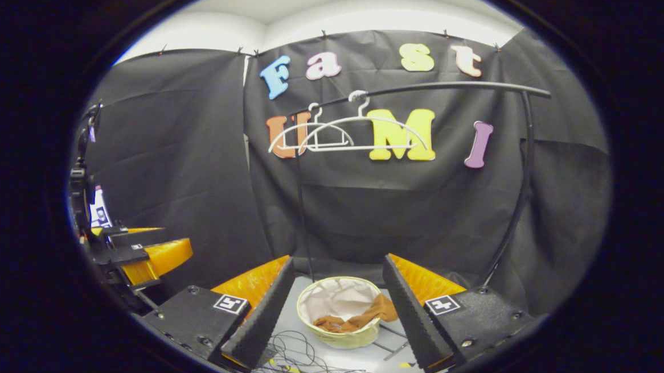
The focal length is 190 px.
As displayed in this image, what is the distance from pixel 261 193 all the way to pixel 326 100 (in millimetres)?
828

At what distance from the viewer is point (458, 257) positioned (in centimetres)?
89.3

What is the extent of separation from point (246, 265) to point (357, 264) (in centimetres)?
86.5

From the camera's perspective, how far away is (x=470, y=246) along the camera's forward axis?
0.845 m

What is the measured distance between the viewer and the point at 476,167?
721mm

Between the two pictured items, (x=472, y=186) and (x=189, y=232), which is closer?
(x=472, y=186)

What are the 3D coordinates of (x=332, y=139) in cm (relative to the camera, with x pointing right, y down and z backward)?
(0.3, -28.5, -94.9)

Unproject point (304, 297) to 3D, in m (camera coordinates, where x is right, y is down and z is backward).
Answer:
(-0.134, 0.583, -0.695)

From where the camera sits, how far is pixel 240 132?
3.668 feet

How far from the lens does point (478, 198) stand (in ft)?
2.530

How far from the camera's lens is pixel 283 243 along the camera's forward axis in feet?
4.298

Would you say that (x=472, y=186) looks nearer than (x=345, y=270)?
Yes

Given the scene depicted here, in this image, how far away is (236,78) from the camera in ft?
3.200

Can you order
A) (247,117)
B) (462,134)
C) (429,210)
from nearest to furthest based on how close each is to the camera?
(462,134), (429,210), (247,117)

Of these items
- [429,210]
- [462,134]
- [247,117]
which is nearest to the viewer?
[462,134]

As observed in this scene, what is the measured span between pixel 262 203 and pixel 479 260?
161.3cm

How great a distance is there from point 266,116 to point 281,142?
265 millimetres

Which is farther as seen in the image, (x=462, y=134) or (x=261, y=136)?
(x=261, y=136)

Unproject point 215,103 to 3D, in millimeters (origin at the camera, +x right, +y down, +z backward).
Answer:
(-758, -607, -888)

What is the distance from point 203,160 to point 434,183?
136.5 cm

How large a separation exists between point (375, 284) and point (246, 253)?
3.242ft

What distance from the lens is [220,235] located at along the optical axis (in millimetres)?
1060

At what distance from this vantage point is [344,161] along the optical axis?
3.216 feet
